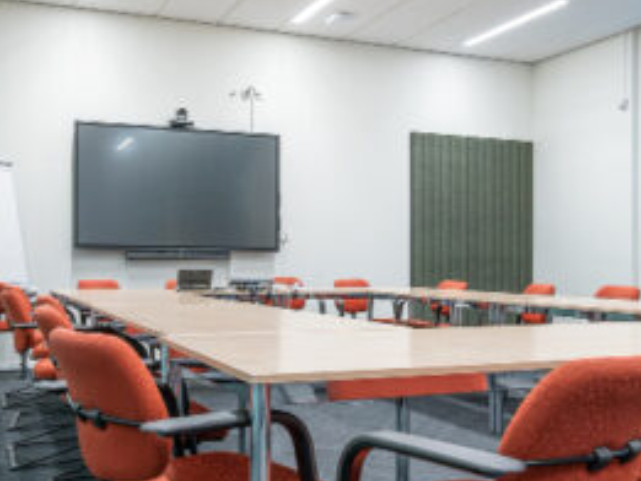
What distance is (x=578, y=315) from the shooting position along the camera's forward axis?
15.1 feet

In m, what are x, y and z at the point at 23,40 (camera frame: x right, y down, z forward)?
(-2.74, -1.84, 6.67)

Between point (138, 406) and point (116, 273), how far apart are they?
5795mm

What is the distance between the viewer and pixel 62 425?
14.1 ft

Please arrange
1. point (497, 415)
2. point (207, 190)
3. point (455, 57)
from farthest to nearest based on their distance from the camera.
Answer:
point (455, 57)
point (207, 190)
point (497, 415)

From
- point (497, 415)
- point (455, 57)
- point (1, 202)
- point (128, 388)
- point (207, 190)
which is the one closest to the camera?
point (128, 388)

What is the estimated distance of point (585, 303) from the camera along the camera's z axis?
170 inches

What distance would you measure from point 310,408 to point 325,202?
3.37m

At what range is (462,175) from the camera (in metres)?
8.64

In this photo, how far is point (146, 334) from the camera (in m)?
2.34

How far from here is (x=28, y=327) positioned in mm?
4063

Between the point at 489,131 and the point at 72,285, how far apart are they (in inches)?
199

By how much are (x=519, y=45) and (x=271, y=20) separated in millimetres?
2868

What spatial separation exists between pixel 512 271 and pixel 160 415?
25.7 ft

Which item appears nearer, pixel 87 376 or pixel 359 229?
pixel 87 376

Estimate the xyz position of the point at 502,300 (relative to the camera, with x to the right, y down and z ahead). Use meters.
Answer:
(1.13, 0.37, 4.76)

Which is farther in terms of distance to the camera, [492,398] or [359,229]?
[359,229]

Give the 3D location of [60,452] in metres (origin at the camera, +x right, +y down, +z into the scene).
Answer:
(-1.30, 1.05, 3.70)

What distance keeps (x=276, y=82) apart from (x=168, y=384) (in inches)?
235

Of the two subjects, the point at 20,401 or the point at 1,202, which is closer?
the point at 20,401

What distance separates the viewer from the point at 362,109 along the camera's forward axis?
8.12 meters

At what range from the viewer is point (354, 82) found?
8102 mm

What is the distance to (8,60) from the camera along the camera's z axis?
21.7ft
